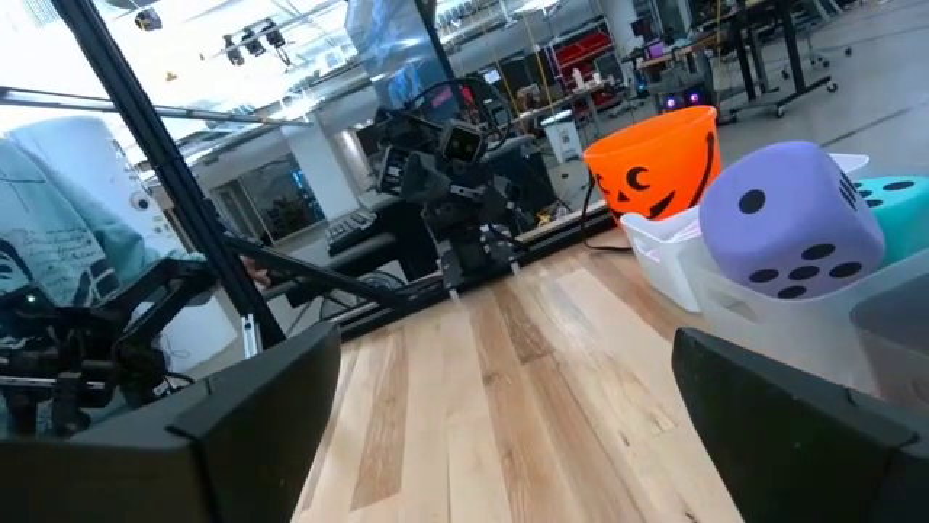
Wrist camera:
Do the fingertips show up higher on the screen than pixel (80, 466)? Yes.
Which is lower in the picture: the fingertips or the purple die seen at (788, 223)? The fingertips are lower in the picture.
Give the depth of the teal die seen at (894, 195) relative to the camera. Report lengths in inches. Approximately 12.9 in.
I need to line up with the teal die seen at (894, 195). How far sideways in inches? I'd say 11.4 in to the right.
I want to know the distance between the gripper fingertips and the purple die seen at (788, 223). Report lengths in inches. The gap is 10.5 in.
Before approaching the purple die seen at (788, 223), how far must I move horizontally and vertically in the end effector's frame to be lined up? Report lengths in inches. Move 7.5 in to the right and 0.9 in down.
